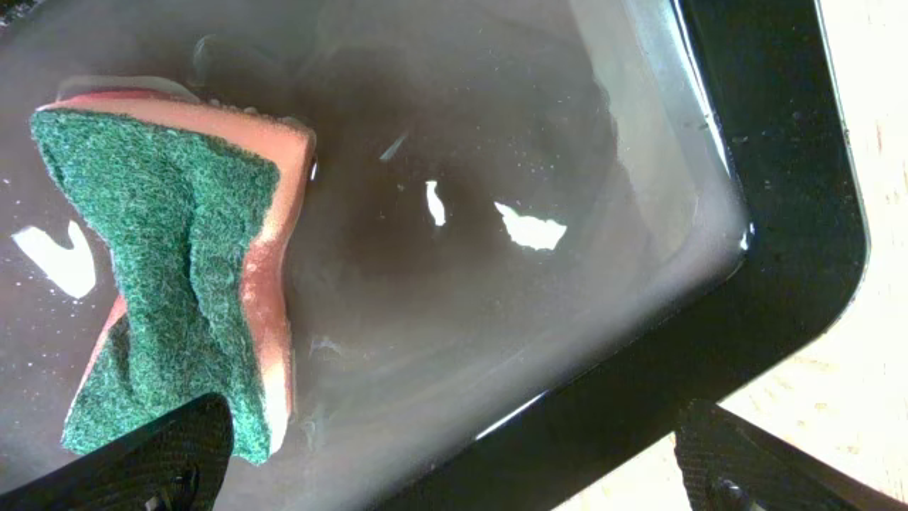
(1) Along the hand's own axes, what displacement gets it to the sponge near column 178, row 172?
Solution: Go 0.057 m to the left, 0.046 m up and 0.022 m forward.
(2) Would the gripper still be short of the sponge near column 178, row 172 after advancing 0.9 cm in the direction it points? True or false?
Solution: True.
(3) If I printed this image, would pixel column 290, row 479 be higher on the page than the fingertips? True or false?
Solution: False.
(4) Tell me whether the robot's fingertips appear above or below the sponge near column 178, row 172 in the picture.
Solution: In the picture, the robot's fingertips are below the sponge near column 178, row 172.
